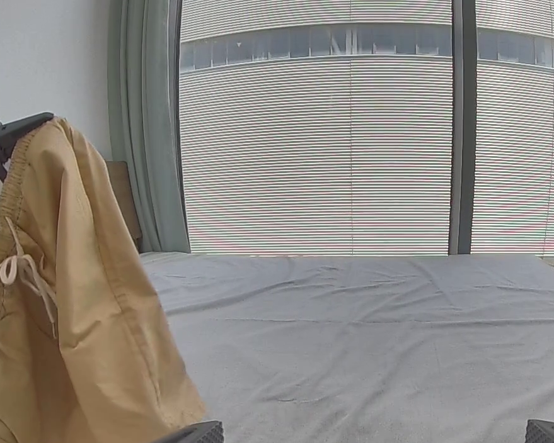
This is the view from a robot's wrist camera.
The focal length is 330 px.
The spot at pixel <300, 182> is how far from the camera? Tell me briefly.
Answer:
It's about 5.2ft away.
Please determine whether the spot at pixel <325, 358> is closer to the camera than the spot at pixel <266, 129>.
Answer:
Yes
Tell me how far into the scene the spot at pixel <148, 143> sits, measured from the camera. Tell me briefly.
Answer:
Approximately 5.2ft.
Which has the larger distance to the camera, the spot at pixel <553, 146> or the spot at pixel <117, 170>? Tell me briefly.
Answer:
The spot at pixel <117, 170>, it's more distant.
